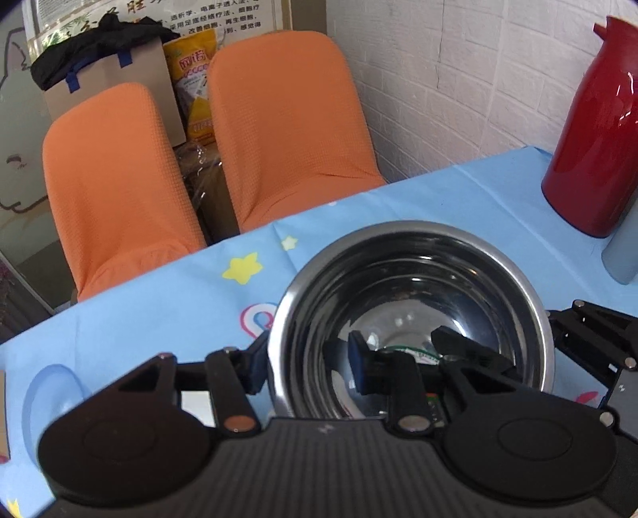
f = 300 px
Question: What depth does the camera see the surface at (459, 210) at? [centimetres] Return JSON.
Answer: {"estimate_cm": 31}

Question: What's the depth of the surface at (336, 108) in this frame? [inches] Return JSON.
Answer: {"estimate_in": 26}

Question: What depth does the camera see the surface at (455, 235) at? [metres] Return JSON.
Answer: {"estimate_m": 0.15}

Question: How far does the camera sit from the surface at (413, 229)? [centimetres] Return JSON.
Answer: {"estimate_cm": 15}

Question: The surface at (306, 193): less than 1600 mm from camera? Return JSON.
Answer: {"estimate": true}

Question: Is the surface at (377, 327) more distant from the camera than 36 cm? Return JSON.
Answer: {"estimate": false}

